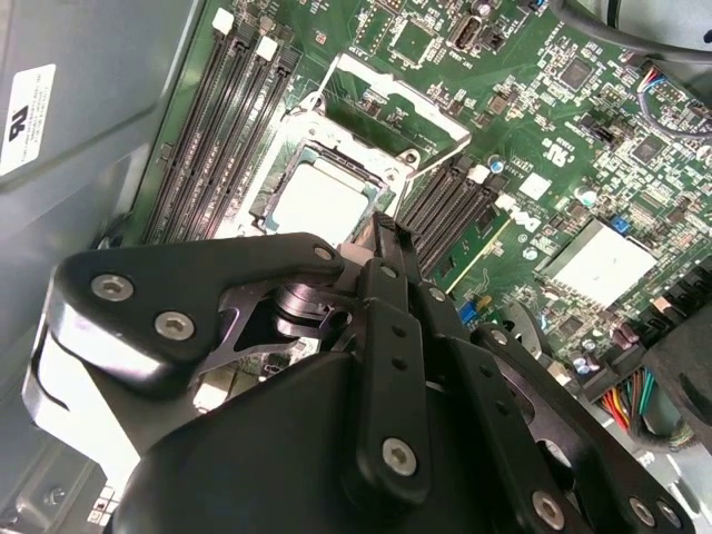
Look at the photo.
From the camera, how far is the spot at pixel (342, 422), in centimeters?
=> Maybe 7.6 centimeters.
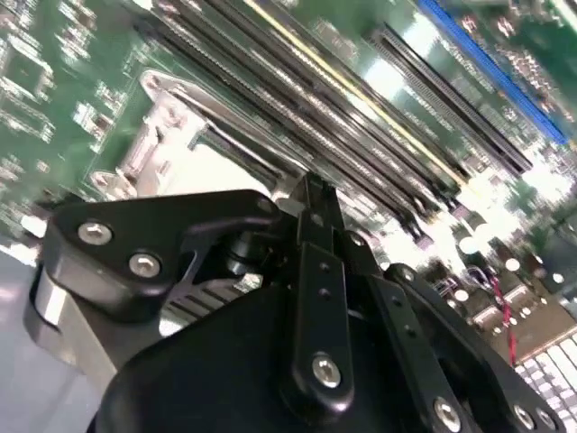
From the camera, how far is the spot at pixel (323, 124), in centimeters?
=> Maybe 15.1 centimeters.
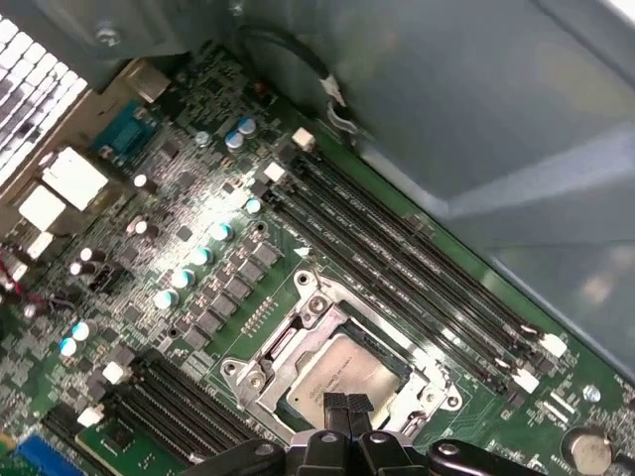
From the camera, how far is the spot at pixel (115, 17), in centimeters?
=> Maybe 11.9 centimeters.
